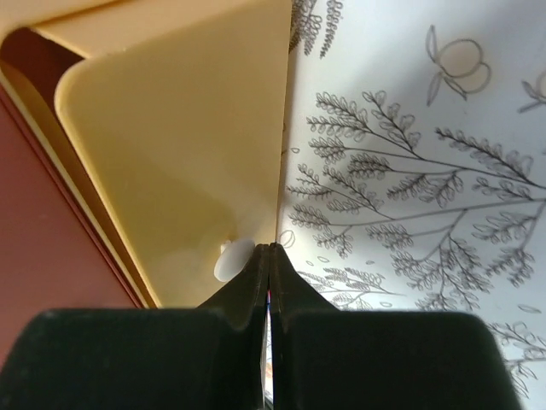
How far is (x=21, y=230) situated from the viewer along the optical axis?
8.5cm

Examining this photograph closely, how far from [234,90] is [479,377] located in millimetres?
85

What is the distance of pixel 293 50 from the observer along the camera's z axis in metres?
0.109

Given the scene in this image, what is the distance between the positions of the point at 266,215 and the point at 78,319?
4.92 inches

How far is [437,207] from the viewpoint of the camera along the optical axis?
0.110 m

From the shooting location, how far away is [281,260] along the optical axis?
12.0cm

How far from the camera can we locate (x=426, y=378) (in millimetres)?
30

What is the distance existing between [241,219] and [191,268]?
0.028 metres

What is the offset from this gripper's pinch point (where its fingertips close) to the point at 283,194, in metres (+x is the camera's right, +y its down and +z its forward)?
(0.006, -0.026, 0.012)

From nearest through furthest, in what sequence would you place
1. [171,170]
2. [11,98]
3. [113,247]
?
1. [11,98]
2. [171,170]
3. [113,247]

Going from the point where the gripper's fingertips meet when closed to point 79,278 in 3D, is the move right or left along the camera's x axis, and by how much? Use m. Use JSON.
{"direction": "left", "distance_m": 0.062}

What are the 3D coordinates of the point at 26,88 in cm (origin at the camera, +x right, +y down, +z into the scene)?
(-5.1, -2.5, 6.8)

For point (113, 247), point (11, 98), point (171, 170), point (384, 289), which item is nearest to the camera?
point (11, 98)

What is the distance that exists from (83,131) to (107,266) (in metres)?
0.066

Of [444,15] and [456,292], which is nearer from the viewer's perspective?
[444,15]

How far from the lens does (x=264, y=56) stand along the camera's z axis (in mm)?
96

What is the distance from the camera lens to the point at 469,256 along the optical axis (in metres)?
0.113

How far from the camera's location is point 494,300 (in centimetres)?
11.7

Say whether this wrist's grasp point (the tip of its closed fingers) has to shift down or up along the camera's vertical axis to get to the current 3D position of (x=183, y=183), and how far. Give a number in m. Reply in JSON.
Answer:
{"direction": "up", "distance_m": 0.026}

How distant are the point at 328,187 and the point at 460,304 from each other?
0.068m

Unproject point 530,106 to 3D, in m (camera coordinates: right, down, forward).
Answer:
(0.059, -0.024, 0.077)

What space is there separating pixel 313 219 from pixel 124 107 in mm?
106

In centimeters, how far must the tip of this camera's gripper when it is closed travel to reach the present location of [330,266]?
4.0

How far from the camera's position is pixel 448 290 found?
0.423 feet

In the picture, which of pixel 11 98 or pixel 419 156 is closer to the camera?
pixel 11 98

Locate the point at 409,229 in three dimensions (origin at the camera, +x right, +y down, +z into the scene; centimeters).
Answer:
(5.0, 0.8, 12.3)

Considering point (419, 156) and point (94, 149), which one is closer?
point (94, 149)
